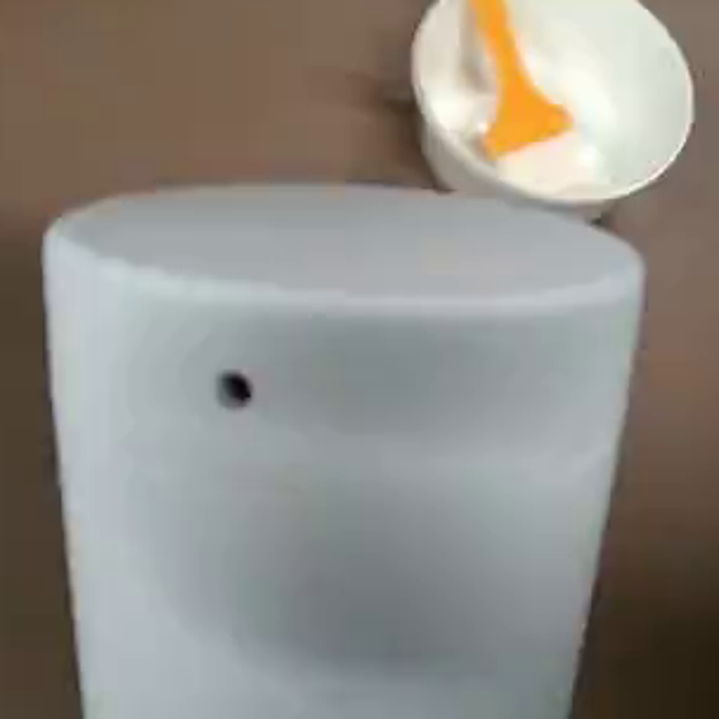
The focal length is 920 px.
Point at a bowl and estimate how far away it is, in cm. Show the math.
Position in the image: (597, 48)
Edges: (412, 58), (692, 116)
Apparent size = sqrt((692 - 412)**2 + (116 - 58)**2) = 286 px
True size ~ 11.6 cm
Distance from the camera = focal length * true size / apparent size = 920 * 11.6 / 286 = 37.3 cm
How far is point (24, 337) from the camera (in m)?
0.36
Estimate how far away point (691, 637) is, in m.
0.36
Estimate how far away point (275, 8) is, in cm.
42.0
